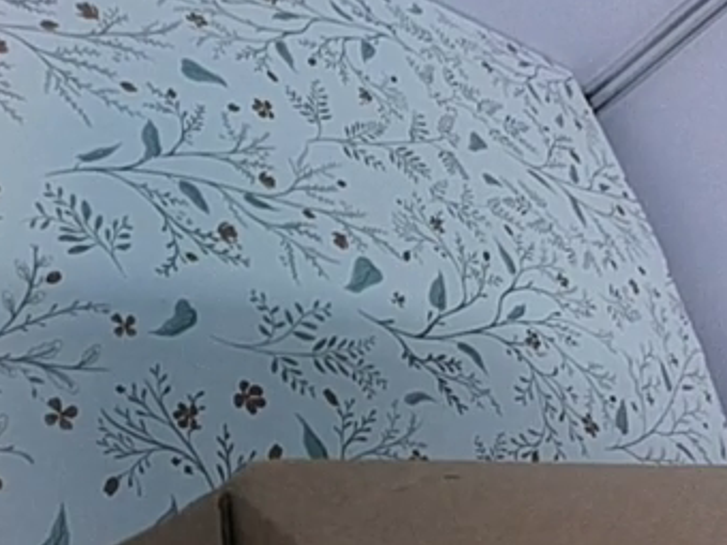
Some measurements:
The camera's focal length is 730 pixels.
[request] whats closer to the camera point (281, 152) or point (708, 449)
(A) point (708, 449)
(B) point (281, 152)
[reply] (B)
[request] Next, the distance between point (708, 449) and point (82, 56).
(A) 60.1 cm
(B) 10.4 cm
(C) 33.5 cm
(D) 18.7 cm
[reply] (A)
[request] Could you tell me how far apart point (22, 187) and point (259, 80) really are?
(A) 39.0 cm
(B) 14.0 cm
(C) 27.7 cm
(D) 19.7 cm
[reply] (D)
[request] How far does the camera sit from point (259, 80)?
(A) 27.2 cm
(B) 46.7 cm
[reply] (B)
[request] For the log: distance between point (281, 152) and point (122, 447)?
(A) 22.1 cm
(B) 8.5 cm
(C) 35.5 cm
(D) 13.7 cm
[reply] (A)
